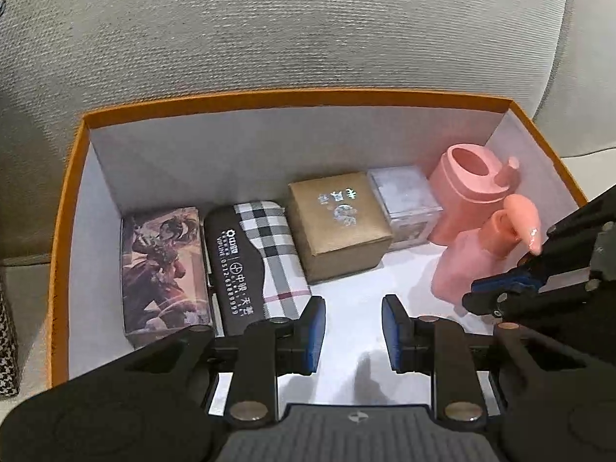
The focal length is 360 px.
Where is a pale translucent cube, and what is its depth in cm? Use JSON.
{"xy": [405, 203], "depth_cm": 24.6}
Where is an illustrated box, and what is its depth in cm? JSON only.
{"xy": [161, 269], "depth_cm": 19.4}
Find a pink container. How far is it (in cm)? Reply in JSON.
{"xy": [473, 194], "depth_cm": 23.6}
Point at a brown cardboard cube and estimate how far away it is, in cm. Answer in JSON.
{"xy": [338, 226], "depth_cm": 22.4}
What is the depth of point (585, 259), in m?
0.144
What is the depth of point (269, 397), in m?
0.062
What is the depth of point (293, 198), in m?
0.230
